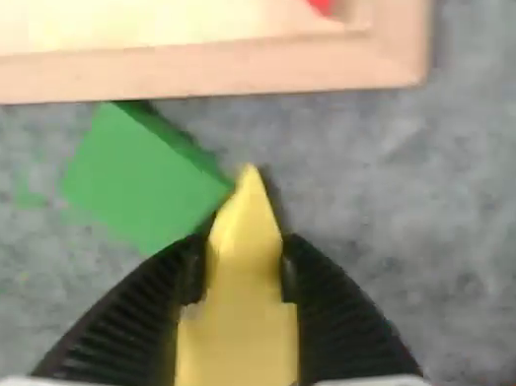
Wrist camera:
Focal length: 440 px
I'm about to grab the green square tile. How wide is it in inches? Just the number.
1.5

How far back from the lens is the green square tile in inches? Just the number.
4.7

